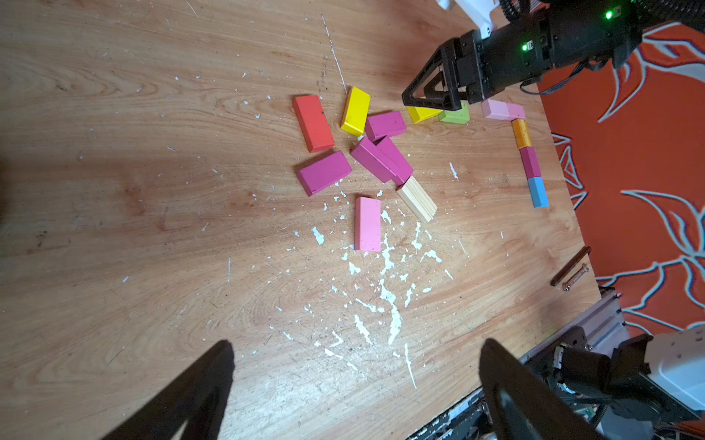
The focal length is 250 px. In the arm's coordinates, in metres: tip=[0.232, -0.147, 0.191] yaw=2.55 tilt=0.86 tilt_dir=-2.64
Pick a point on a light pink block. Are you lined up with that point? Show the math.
Light pink block: pixel (368, 206)
Where the gripper would land if lowered vertically: (274, 312)
Error right in the picture ≈ 0.097 m
Error up in the picture ≈ 0.110 m
Picture right, in the arm's axes = (cos(yaw), sin(yaw)) = (cos(2.55), sin(2.55)) = (-0.830, 0.558)
Picture up, in the arm's axes = (-sin(yaw), cos(yaw)) = (-0.558, -0.830)
Move = error right · picture right + error up · picture up = 0.097 · (-0.830, 0.558) + 0.110 · (-0.558, -0.830) = (-0.142, -0.037) m
Goal = tip + move = (0.232, -0.147) + (-0.142, -0.037) = (0.090, -0.184) m
Distance to move = √((-0.142)² + (-0.037)²) = 0.147 m
Lined up (within 0.02 m)? 0.147 ≥ 0.02, so no
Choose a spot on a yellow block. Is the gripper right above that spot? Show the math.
Yellow block: pixel (358, 98)
Where the gripper would land if lowered vertically: (274, 312)
Error right in the picture ≈ 0.082 m
Error up in the picture ≈ 0.247 m
Picture right, in the arm's axes = (cos(yaw), sin(yaw)) = (cos(2.55), sin(2.55)) = (-0.830, 0.558)
Picture up, in the arm's axes = (-sin(yaw), cos(yaw)) = (-0.558, -0.830)
Move = error right · picture right + error up · picture up = 0.082 · (-0.830, 0.558) + 0.247 · (-0.558, -0.830) = (-0.206, -0.159) m
Goal = tip + move = (0.232, -0.147) + (-0.206, -0.159) = (0.026, -0.306) m
Distance to move = √((-0.206)² + (-0.159)²) = 0.260 m
Lined up (within 0.02 m)? 0.260 ≥ 0.02, so no
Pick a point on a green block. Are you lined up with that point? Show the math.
Green block: pixel (461, 118)
Where the gripper would land if lowered vertically: (274, 312)
Error right in the picture ≈ 0.277 m
Error up in the picture ≈ 0.279 m
Picture right, in the arm's axes = (cos(yaw), sin(yaw)) = (cos(2.55), sin(2.55)) = (-0.830, 0.558)
Picture up, in the arm's axes = (-sin(yaw), cos(yaw)) = (-0.558, -0.830)
Move = error right · picture right + error up · picture up = 0.277 · (-0.830, 0.558) + 0.279 · (-0.558, -0.830) = (-0.386, -0.077) m
Goal = tip + move = (0.232, -0.147) + (-0.386, -0.077) = (-0.154, -0.224) m
Distance to move = √((-0.386)² + (-0.077)²) = 0.394 m
Lined up (within 0.02 m)? 0.394 ≥ 0.02, so no
